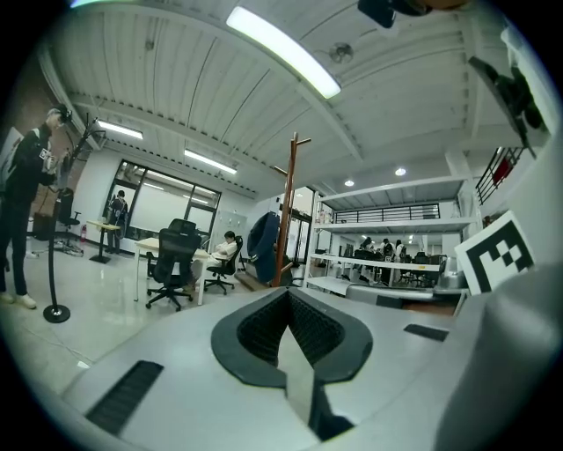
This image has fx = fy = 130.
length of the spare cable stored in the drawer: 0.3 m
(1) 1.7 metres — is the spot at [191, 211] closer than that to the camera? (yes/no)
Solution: No.
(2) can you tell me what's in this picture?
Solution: a fisheye view past a gripper's dark jaws shows a big white room with desks, office chairs, a wooden coat rack and several people.
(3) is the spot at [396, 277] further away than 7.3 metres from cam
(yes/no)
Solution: No.
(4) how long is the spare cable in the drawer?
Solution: the spare cable is 0.3 m long.
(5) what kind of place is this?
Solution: it's a bright indoor office or lab space with a shiny, light-coloured floor.
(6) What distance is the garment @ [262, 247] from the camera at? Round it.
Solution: Relative to the camera, the garment @ [262, 247] sits at a depth of 0.5 metres.
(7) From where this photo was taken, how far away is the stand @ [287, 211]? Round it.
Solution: From where the picture was taken, the stand @ [287, 211] is about 0.6 metres away.
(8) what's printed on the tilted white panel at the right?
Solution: a black and white square marker pattern
